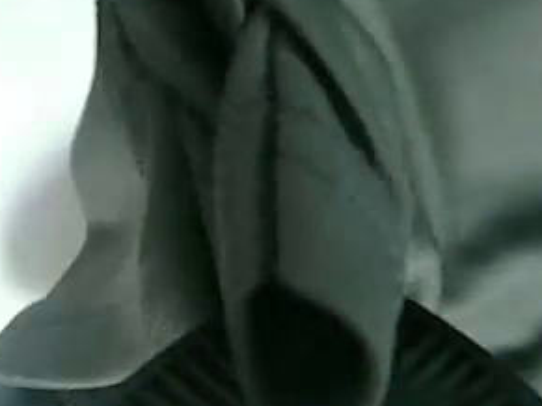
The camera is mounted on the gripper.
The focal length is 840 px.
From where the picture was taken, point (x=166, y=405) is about 10.2 cm away.
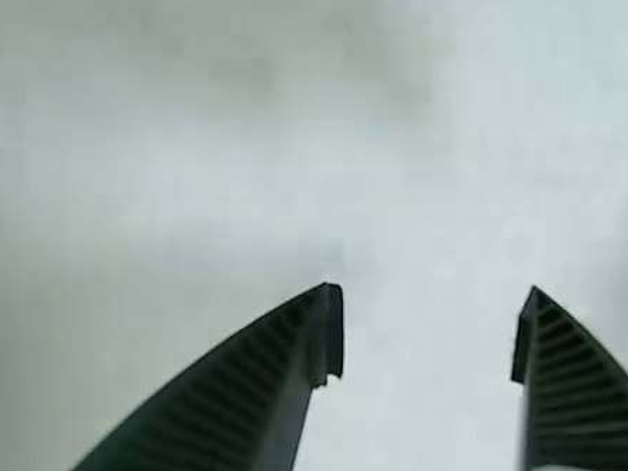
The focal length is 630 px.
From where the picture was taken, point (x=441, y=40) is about 15.3 cm away.
